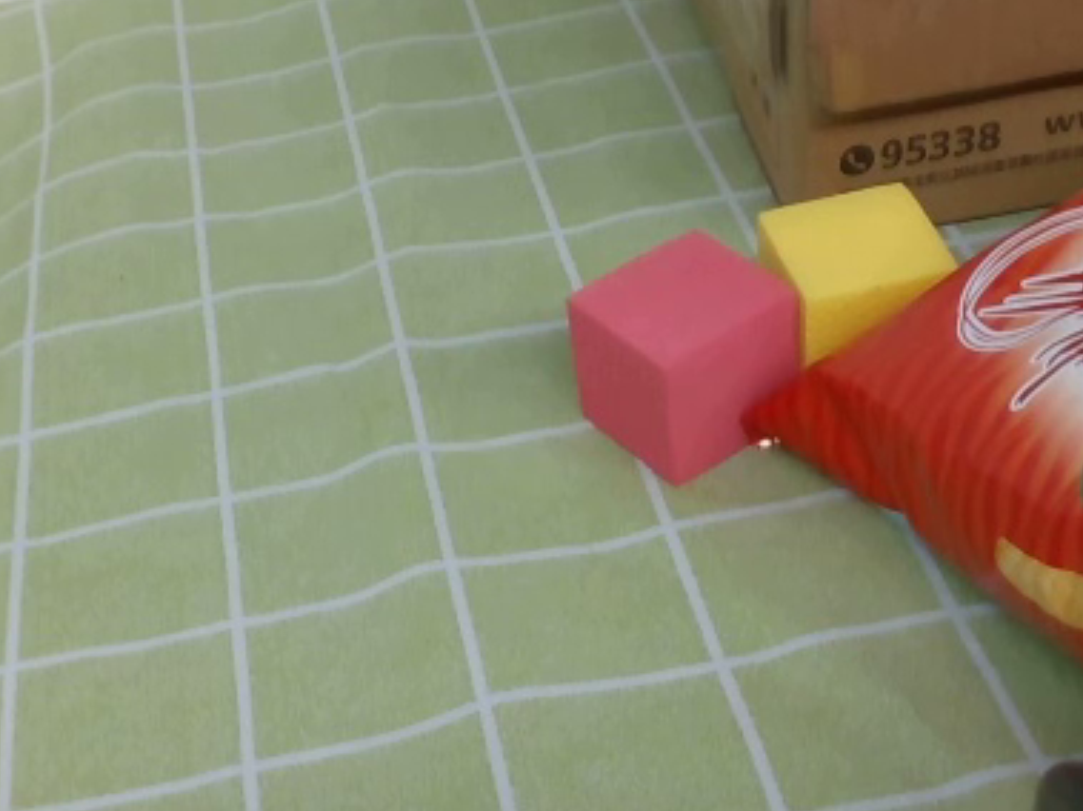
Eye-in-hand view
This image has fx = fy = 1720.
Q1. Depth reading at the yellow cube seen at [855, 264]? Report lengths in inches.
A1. Around 15.3 inches

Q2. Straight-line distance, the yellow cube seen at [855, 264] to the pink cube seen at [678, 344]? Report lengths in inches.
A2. Around 1.9 inches

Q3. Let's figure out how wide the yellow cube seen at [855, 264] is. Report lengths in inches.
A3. Around 1.4 inches

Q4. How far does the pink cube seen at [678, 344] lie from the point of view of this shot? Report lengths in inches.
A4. Around 14.7 inches

